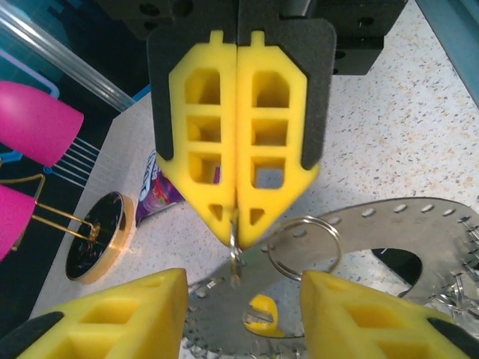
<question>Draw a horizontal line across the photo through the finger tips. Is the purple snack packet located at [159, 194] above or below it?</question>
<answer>The purple snack packet located at [159, 194] appears above the finger tips in the photo.</answer>
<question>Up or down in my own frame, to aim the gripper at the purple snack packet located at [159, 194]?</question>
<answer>Go down.</answer>
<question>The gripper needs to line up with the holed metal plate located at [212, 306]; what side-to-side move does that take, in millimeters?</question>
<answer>From here, 12 millimeters to the left.</answer>
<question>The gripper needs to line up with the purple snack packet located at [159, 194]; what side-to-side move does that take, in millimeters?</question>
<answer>From here, 115 millimeters to the left.</answer>
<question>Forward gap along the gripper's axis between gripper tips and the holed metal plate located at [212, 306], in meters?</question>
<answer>About 0.013 meters.</answer>
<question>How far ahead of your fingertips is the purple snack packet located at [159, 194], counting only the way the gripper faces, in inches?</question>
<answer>10.7 inches more.</answer>
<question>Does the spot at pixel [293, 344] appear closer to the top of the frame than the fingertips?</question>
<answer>No.</answer>
